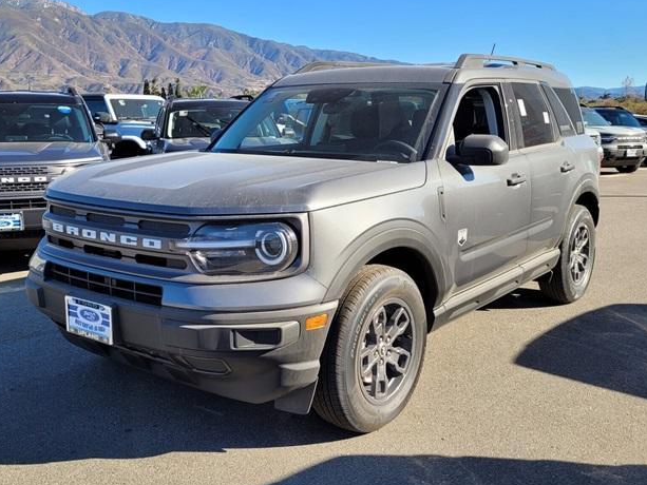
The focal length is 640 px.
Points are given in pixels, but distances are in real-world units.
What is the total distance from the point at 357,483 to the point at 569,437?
4.01ft

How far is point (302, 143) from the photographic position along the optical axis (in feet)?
13.9

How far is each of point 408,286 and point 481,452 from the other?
2.97 ft

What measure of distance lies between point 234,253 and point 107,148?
5.62 metres

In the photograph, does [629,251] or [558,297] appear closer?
[558,297]

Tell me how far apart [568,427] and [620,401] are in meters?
0.55

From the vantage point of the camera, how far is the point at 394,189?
3331mm

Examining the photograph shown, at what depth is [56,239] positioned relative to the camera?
11.3ft

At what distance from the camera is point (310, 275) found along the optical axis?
285cm

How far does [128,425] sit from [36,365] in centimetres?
111

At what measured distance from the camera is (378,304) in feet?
10.5

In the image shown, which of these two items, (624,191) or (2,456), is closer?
(2,456)

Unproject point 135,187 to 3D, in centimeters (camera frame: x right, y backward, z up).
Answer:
(-92, -314, 27)

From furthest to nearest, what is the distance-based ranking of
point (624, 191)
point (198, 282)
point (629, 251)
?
point (624, 191), point (629, 251), point (198, 282)

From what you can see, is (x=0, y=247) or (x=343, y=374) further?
(x=0, y=247)

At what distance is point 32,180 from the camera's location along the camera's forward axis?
635 centimetres

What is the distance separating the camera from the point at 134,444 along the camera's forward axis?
324cm

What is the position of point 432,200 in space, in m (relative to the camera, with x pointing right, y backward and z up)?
(0.60, -3.55, 0.23)

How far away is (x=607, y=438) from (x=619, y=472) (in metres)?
0.32

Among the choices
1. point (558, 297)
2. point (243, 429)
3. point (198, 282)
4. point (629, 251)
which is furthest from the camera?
point (629, 251)

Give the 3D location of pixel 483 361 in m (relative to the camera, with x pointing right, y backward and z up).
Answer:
(1.09, -4.35, -0.81)

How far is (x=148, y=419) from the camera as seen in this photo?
350 cm

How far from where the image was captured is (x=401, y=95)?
13.4 feet
